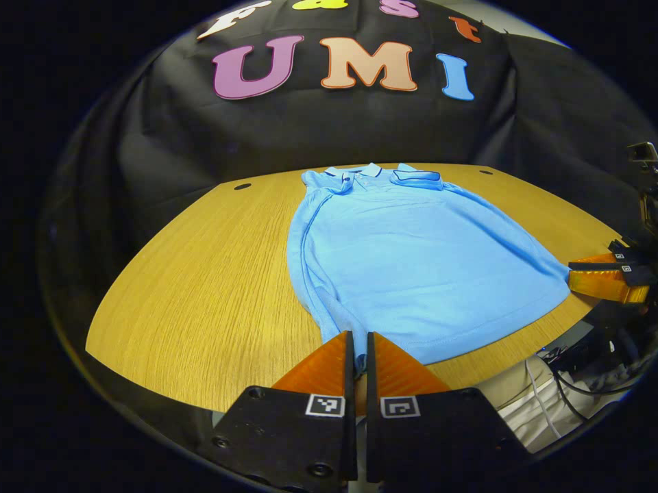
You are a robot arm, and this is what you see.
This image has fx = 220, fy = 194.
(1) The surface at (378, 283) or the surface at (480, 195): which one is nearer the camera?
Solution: the surface at (378, 283)
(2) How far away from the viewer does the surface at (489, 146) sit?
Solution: 63.2 centimeters
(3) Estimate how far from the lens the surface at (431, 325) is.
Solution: 14.4 centimeters
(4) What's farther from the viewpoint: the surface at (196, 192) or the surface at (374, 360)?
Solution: the surface at (196, 192)
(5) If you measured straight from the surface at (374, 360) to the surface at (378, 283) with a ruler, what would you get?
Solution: 10.1 centimeters
